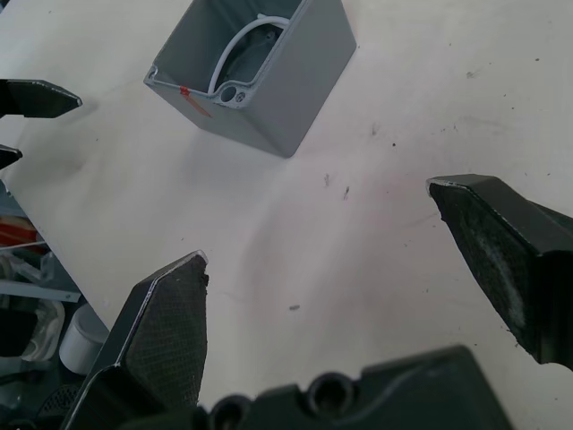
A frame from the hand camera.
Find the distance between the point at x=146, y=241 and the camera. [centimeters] The camera is 19.5cm from the point at x=146, y=241.
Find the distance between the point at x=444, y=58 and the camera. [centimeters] The camera is 15.2cm from the point at x=444, y=58.
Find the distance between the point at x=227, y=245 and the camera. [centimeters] The camera is 16.7cm from the point at x=227, y=245.
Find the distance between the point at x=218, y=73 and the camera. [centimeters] The camera is 20.0cm from the point at x=218, y=73.
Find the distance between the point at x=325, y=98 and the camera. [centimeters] The camera is 17.3cm from the point at x=325, y=98.
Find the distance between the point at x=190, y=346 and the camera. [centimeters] The camera is 8.3cm from the point at x=190, y=346.
